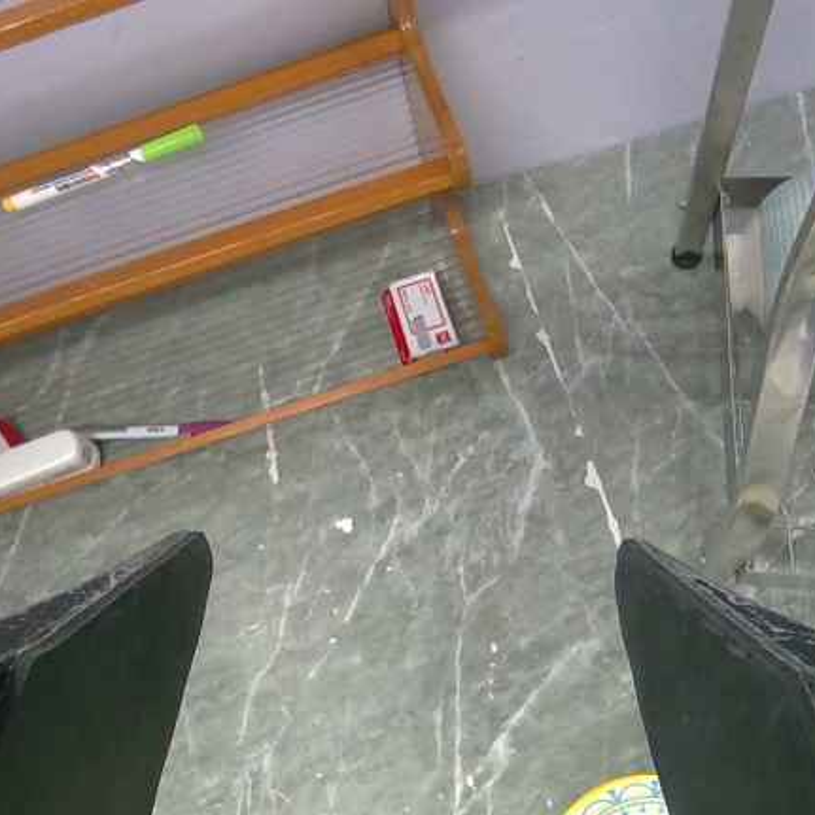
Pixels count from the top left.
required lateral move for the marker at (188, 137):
Left
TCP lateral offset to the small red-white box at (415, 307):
Left by 0.7 cm
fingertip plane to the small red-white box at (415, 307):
37.1 cm
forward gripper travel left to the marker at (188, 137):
39.4 cm
